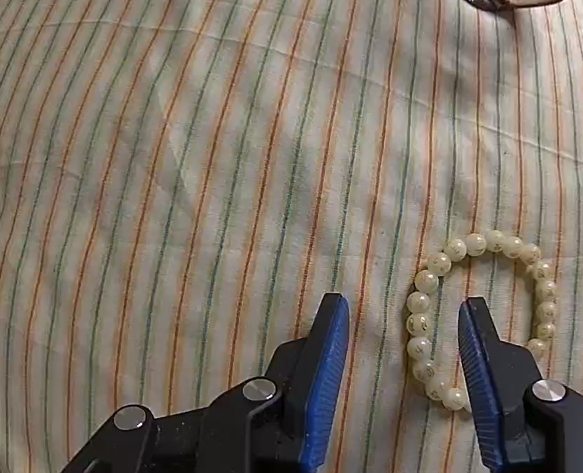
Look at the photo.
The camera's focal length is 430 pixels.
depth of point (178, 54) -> That's 14.7 centimeters.
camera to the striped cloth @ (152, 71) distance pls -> Roughly 14.6 centimeters.
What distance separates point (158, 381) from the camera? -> Approximately 13.2 centimeters.
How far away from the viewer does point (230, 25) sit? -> Close to 15.0 centimeters.
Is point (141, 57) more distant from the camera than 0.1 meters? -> Yes.
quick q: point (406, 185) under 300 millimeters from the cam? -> Yes.
